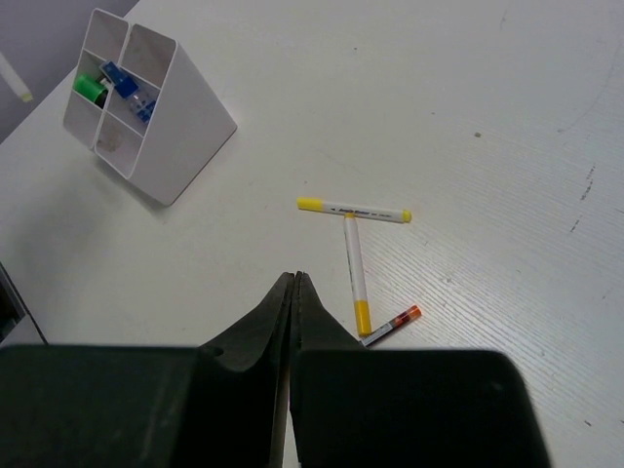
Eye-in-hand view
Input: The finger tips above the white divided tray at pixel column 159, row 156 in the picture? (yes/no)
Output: No.
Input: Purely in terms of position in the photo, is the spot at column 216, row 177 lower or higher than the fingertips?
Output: Higher.
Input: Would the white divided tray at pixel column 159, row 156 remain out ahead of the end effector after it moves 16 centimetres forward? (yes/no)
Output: Yes.
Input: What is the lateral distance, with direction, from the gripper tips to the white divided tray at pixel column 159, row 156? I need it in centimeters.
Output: Left: 17.1 centimetres.
